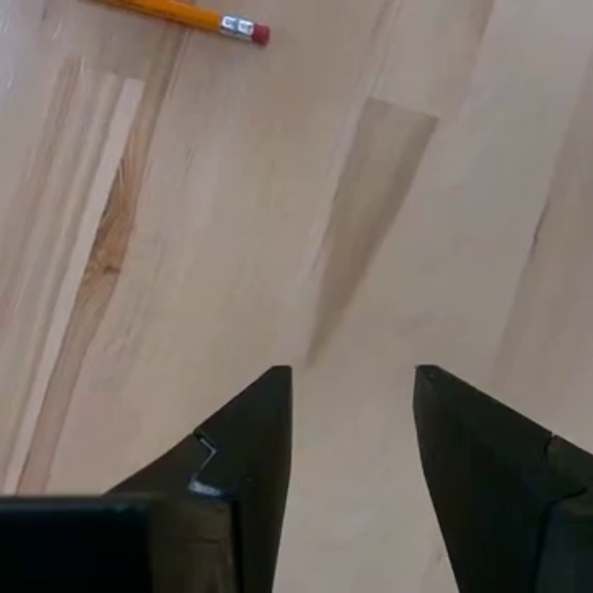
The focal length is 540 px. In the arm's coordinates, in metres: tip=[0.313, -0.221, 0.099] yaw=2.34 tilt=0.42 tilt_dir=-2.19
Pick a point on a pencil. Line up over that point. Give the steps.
Pencil: pixel (233, 25)
Going straight down, the gripper lands at: (362, 365)
Gap right in the picture ≈ -0.052 m
Gap up in the picture ≈ 0.140 m
Picture right, in the arm's axes = (cos(yaw), sin(yaw)) = (cos(2.34), sin(2.34)) = (-0.696, 0.718)
Picture up, in the arm's axes = (-sin(yaw), cos(yaw)) = (-0.718, -0.696)
Move = gap right · picture right + gap up · picture up = -0.052 · (-0.696, 0.718) + 0.140 · (-0.718, -0.696) = (-0.064, -0.135) m
New position = tip + move = (0.313, -0.221) + (-0.064, -0.135) = (0.249, -0.356) m
Length of the move = √((-0.064)² + (-0.135)²) = 0.149 m
Lined up before moving (within 0.02 m)? 0.149 ≥ 0.02, so no
